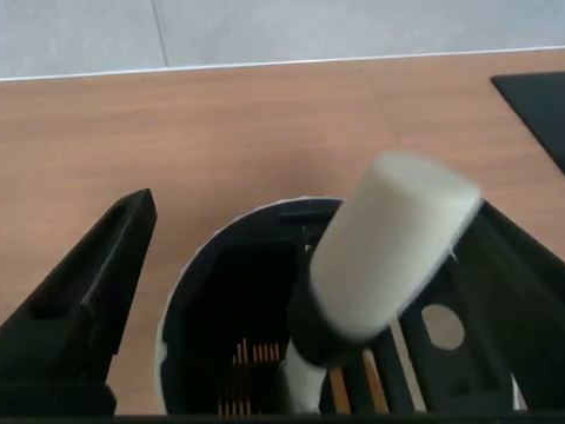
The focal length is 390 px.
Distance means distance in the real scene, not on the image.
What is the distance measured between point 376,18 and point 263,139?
296 millimetres

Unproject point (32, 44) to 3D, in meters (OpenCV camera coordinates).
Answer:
(-0.365, -0.245, 0.538)

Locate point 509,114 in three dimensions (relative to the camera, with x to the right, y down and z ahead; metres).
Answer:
(0.345, -0.148, 0.587)

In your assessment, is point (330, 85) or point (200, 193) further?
point (330, 85)

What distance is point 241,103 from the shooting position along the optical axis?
55.2 centimetres

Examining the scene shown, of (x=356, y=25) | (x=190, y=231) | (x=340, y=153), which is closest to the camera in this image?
(x=190, y=231)

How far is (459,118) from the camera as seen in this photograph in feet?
1.897

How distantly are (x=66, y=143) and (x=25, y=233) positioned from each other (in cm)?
14.4

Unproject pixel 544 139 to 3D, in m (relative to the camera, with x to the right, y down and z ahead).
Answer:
(0.371, -0.103, 0.546)

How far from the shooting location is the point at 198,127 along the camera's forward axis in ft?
1.699

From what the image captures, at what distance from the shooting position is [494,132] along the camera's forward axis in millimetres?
562

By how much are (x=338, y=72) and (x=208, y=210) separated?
1.103ft

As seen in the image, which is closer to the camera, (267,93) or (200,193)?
(200,193)

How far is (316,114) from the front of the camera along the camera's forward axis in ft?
1.793

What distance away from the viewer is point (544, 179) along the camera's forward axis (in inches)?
19.95

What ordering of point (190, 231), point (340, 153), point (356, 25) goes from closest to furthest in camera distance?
point (190, 231)
point (340, 153)
point (356, 25)

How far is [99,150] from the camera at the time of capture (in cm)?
47.9

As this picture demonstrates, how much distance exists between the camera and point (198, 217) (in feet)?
1.388

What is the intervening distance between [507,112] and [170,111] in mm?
507

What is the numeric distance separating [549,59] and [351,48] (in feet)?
1.187

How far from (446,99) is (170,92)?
427 millimetres

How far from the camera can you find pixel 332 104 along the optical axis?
0.565 meters

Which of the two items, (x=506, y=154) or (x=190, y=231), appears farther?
(x=506, y=154)
